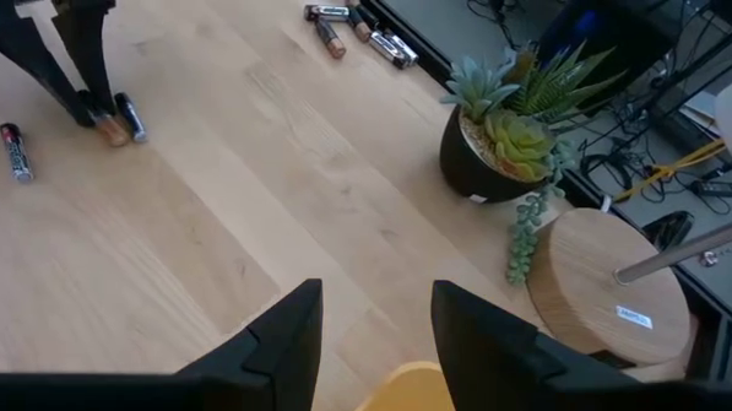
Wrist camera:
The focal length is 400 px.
Query: left or right for the silver Energizer battery at (384,47)
Reply in plain English.
Result: Right, that's it.
Query: As viewed from the wrist camera, by how much is the silver Energizer battery at (384,47) above or below the gripper's line? [millimeters] Reply in plain English.
Result: Around 83 millimeters up, I think.
Query: If we only count the gripper's forward direction, how far is the silver Energizer battery at (384,47) from the fingertips? [millimeters] Reply in plain English.
Result: 379 millimeters.
